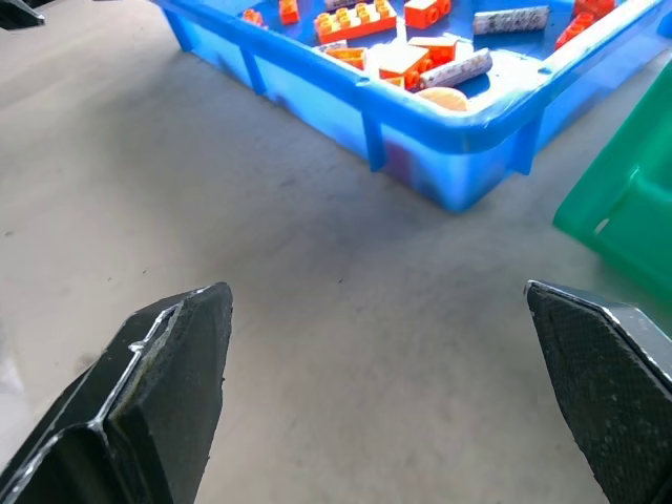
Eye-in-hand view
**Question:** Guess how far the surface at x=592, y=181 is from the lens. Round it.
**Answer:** 6 inches

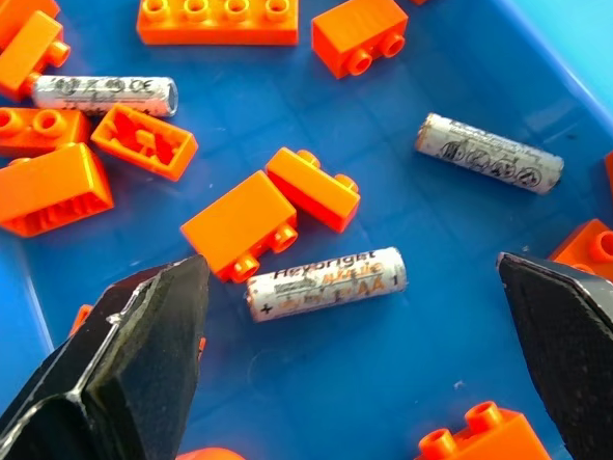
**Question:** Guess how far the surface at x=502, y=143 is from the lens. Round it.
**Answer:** 5 inches

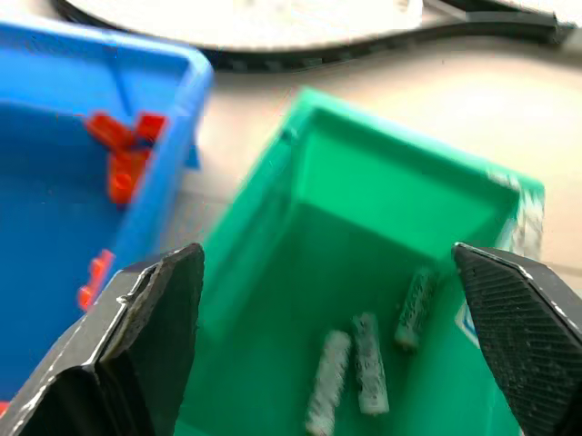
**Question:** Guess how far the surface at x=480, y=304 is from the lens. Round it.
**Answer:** 3 inches

